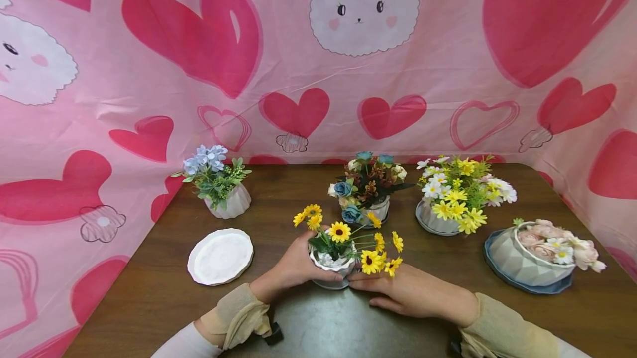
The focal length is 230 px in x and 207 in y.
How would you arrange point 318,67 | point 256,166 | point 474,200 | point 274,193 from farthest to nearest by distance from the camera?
1. point 256,166
2. point 274,193
3. point 318,67
4. point 474,200

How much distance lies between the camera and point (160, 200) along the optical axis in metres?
0.600

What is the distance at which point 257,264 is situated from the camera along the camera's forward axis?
498 mm

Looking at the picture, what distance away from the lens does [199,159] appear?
489 mm

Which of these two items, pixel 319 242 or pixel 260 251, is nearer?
pixel 319 242

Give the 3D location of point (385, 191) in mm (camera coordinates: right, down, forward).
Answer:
(135, 32, 472)

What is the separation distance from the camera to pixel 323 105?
516mm

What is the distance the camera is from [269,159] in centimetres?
69.3

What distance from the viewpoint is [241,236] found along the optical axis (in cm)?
51.9

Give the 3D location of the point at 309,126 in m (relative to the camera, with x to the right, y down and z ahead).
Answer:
(-0.025, -0.142, 0.570)

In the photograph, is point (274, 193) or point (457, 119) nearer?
point (457, 119)

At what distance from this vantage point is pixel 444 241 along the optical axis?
0.498 meters

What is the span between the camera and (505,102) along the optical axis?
1.665 feet

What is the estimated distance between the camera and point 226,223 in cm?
56.9

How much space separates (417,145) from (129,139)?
0.692 metres

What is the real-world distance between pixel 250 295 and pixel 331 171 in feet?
1.386

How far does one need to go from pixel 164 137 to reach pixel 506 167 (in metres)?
0.914

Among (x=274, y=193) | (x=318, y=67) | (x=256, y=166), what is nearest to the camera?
(x=318, y=67)

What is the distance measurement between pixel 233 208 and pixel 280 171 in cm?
19.7

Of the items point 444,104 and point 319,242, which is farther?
point 444,104

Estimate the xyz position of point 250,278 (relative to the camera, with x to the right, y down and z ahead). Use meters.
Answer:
(-0.143, 0.230, 0.477)

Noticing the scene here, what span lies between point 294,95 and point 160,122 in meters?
0.334

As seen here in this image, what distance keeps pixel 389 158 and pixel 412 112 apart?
0.168 m
